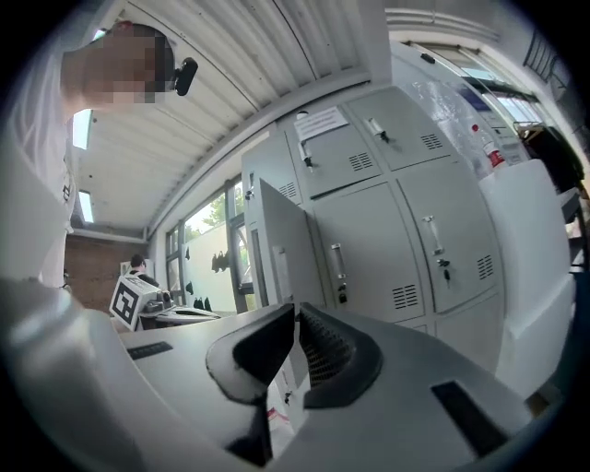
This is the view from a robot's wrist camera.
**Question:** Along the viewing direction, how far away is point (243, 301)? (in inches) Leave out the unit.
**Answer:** 58.2

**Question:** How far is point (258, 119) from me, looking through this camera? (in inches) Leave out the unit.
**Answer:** 48.1

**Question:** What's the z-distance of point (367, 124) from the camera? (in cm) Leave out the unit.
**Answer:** 42.7

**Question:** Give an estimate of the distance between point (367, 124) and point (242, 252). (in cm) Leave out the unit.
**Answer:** 171.7

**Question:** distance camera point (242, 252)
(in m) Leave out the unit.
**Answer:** 1.698

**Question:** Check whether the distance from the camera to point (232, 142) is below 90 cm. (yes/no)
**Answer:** no

